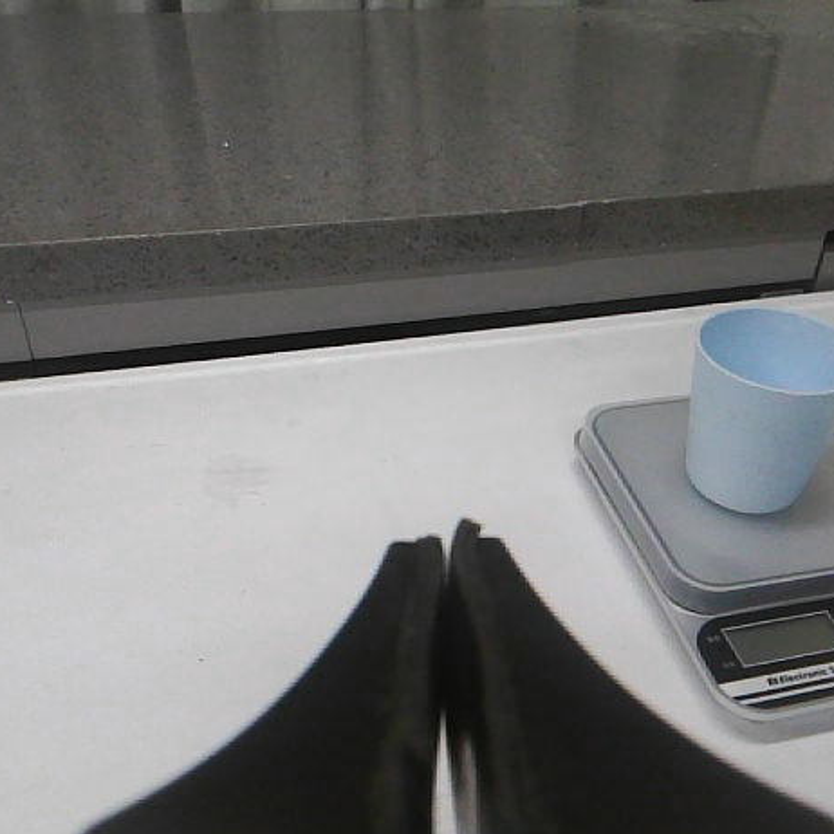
Q: how wide would u say the cup at (x=789, y=407) is
In inches, please. Digits only.
A: 2.6
Q: Estimate the distance between the camera and the cup at (x=789, y=407). In inches, please. Digits only.
A: 15.4
Q: What does the cup at (x=789, y=407) measure lengthwise, in inches? Digits only.
A: 4.0
